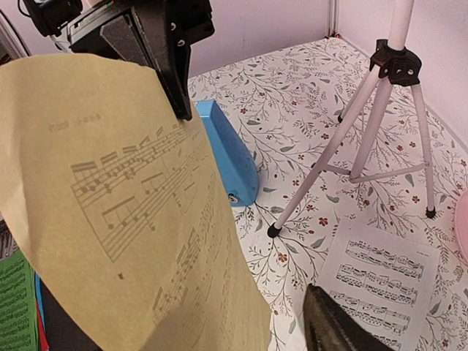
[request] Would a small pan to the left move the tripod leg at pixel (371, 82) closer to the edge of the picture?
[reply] yes
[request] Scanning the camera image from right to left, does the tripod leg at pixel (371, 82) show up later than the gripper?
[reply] no
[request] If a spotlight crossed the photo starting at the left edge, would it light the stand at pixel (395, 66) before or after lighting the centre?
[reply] after
